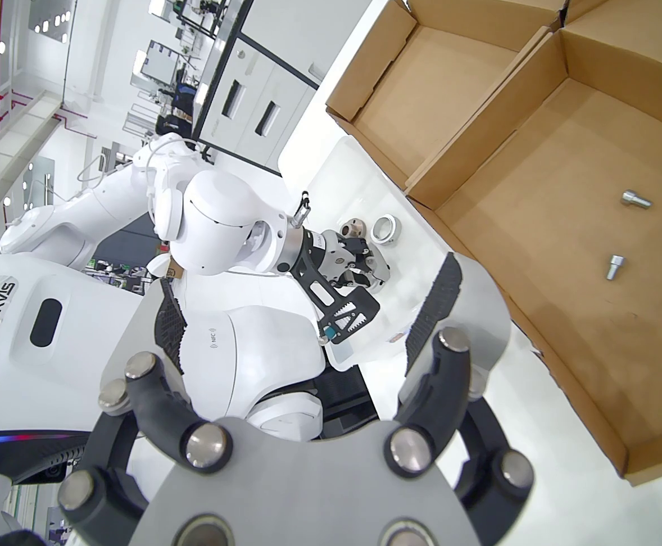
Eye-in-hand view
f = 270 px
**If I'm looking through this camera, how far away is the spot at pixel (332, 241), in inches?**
It's about 13.4 inches away.

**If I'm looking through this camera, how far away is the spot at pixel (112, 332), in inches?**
It's about 14.1 inches away.

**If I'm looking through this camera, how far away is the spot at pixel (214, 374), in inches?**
It's about 16.8 inches away.

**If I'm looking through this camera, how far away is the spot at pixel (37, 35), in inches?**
It's about 157.9 inches away.

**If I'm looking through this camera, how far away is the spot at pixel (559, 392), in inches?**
It's about 10.0 inches away.

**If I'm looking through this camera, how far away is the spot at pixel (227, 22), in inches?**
It's about 30.9 inches away.

